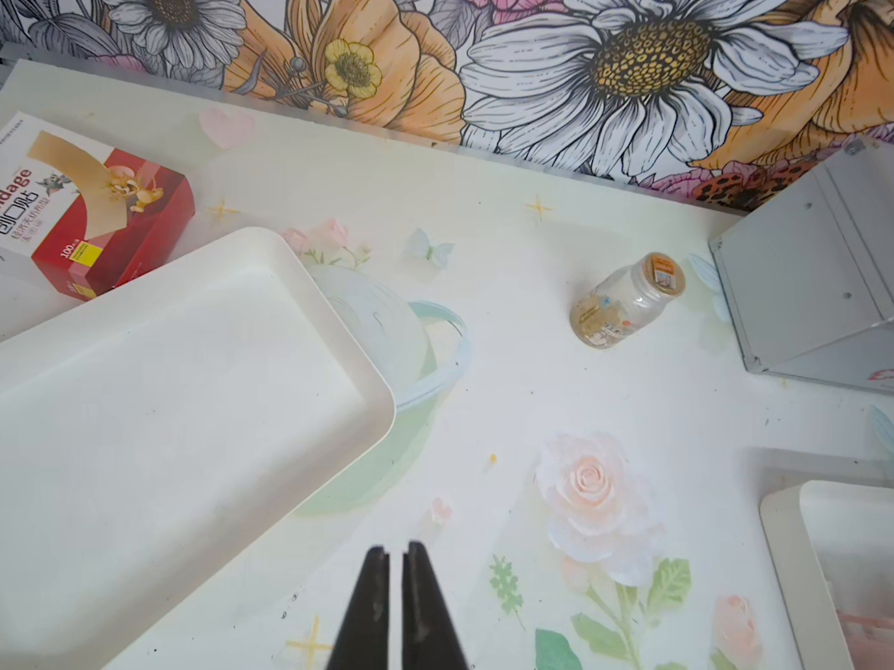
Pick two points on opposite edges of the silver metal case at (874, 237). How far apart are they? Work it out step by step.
True size ≈ 24.2 cm
Edge pixels: (874, 147), (874, 391)
Size in the image = 391 − 147 = 244 px
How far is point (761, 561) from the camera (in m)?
0.38
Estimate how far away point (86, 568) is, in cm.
26.5
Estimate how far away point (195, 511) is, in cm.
29.1
